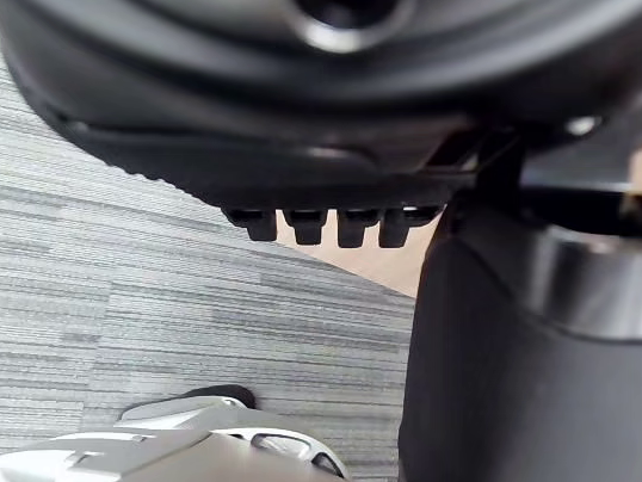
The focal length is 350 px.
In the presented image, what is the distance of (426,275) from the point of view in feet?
0.207

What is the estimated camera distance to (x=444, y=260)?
0.058 metres

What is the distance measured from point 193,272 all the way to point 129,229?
4.82 inches

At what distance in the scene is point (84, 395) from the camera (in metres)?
0.485

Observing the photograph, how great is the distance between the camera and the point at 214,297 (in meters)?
0.591

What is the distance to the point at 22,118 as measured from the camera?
0.608 m

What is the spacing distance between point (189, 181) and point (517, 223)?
0.056 metres

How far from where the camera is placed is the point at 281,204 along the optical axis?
8.0 cm

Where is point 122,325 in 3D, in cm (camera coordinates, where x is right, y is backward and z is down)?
(-30.2, -53.3, 12.8)

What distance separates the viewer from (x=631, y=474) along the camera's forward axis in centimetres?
3.8

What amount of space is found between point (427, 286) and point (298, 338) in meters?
0.575

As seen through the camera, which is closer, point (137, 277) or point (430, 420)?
point (430, 420)

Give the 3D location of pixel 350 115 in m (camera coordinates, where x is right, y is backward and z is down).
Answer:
(0.004, -0.048, -0.016)

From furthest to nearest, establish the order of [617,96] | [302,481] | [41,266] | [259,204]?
1. [41,266]
2. [302,481]
3. [259,204]
4. [617,96]

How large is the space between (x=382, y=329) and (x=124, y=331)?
43.7 cm

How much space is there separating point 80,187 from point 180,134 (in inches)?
25.81

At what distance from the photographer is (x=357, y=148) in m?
0.054

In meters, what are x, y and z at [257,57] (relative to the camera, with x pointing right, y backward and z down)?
(-0.008, -0.044, -0.021)

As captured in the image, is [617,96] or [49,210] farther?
[49,210]

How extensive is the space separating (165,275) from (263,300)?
163mm

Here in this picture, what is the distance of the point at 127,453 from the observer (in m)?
0.141

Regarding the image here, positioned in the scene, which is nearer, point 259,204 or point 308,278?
point 259,204

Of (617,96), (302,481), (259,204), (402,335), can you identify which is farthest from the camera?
(402,335)
